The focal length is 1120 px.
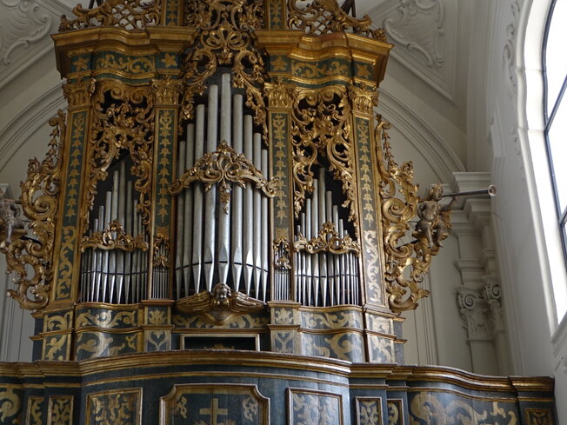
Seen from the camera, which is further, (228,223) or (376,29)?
(376,29)

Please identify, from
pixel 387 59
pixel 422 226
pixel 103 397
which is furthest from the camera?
pixel 387 59

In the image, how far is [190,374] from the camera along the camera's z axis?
8.51 metres

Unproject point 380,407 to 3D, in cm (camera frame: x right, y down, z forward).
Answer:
(75, 151, 879)

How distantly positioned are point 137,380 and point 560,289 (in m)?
3.61

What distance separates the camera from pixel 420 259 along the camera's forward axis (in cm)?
1024

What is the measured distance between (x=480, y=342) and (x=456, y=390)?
221cm

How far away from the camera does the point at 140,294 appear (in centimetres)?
975

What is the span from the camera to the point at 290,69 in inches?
437

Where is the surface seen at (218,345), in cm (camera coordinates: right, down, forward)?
(-56, 114, 961)

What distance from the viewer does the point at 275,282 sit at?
978 cm

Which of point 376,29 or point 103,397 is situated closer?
point 103,397

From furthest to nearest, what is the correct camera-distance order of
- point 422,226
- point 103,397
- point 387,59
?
point 387,59
point 422,226
point 103,397

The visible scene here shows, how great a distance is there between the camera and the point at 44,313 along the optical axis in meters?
9.63

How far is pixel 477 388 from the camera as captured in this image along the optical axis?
9.18m

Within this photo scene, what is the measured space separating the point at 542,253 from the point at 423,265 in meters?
1.06

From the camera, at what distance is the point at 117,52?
1108 centimetres

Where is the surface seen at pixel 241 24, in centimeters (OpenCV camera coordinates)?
(-43, -191, 1137)

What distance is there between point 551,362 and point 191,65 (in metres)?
4.40

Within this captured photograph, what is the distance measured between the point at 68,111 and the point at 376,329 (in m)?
3.72

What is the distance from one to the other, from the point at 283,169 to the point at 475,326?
8.48 feet

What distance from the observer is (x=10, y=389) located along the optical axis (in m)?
8.85
